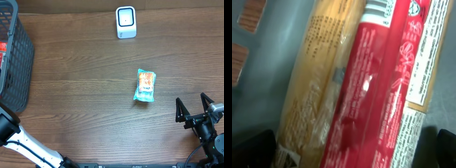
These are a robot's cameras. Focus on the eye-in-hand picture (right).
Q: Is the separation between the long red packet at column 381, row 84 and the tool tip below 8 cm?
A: yes
